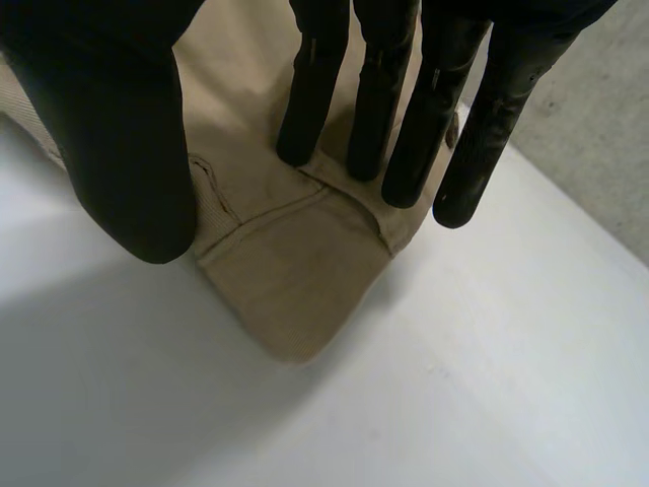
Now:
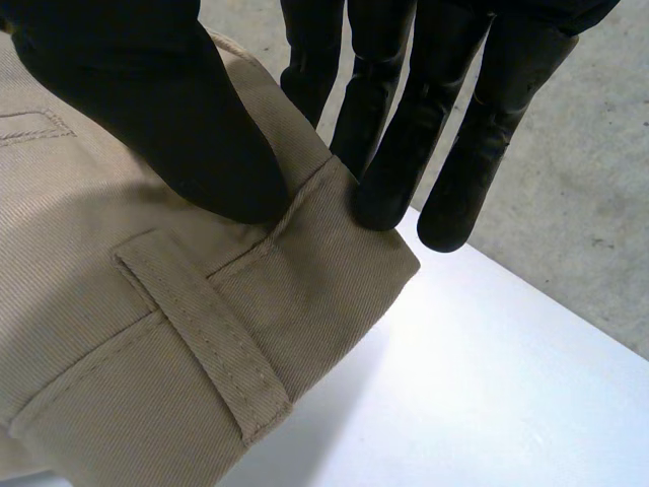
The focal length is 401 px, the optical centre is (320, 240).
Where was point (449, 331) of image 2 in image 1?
[515, 215]
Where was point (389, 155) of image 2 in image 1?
moved
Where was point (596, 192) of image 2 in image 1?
out of view
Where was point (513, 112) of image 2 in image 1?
on the gripper
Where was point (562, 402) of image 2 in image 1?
[621, 310]
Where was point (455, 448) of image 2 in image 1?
[512, 289]
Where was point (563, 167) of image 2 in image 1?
out of view
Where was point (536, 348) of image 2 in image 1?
[600, 265]
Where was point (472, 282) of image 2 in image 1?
[540, 197]
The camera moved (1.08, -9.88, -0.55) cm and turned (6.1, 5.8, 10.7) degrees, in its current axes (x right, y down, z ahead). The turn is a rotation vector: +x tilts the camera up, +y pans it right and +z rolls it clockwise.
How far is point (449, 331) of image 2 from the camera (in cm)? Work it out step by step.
Match in image 1: (515, 215)
Lens distortion: small
With the camera's turn undone = (515, 215) rotated by (-6.1, -5.8, -10.7) degrees = (463, 227)
Disparity in y = 227 - 331 = -104 px
Pixels from centre = 227 - 240 = -13 px
Depth = (focal length * move down - pixels from centre * move ahead) / disparity = (401 * (-9.88) - (-13) * (-0.55)) / (-104) = (-3961.88 - 7.15) / (-104) = -3969.03 / (-104) = 38.2 cm
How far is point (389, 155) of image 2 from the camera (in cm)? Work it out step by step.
Match in image 1: it moved, so can't triangulate
Estimated depth: about 11.9 cm
